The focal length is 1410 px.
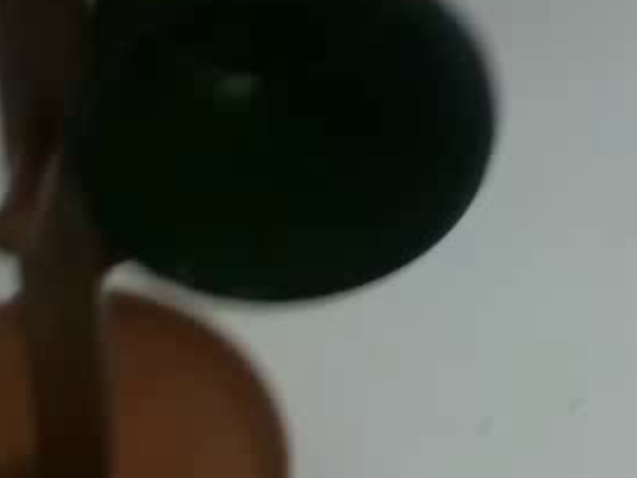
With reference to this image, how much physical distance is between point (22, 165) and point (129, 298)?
22.2 centimetres

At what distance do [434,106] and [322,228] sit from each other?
40 millimetres

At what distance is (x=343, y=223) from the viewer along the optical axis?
0.32m

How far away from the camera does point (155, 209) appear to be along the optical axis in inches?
12.33

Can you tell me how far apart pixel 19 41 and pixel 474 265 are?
1.053ft

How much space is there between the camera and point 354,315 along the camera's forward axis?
56.7 centimetres

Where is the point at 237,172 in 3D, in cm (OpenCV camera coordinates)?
(-1.9, -1.6, 32.9)

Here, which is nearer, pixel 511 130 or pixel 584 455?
pixel 584 455

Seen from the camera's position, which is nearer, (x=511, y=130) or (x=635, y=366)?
(x=635, y=366)

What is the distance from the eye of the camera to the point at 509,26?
67.8 cm

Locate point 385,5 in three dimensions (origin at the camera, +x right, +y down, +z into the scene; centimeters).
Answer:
(1.3, -4.4, 27.6)

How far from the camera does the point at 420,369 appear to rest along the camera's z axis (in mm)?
555

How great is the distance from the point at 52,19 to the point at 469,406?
297 mm

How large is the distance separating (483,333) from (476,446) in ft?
0.17

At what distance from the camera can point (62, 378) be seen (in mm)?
429

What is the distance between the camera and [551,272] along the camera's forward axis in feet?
1.94

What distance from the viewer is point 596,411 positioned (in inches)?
21.67

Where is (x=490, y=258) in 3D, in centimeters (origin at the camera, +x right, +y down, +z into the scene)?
(7.1, 0.8, 59.2)

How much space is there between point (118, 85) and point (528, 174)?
35.4cm

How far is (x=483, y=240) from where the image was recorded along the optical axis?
1.962 feet
